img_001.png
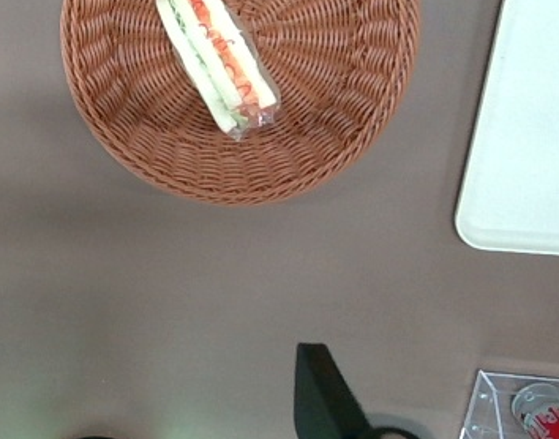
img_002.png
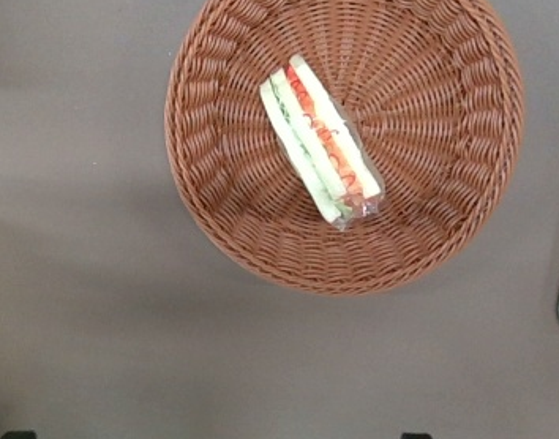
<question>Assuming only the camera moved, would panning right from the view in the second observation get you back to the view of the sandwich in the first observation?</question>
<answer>yes</answer>
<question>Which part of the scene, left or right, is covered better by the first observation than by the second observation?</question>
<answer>right</answer>
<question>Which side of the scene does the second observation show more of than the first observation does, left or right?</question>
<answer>left</answer>
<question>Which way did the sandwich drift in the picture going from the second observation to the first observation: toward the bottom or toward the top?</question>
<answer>toward the top</answer>
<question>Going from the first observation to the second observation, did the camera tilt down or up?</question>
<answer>up</answer>
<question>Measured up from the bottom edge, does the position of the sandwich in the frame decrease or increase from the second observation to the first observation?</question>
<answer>increase</answer>
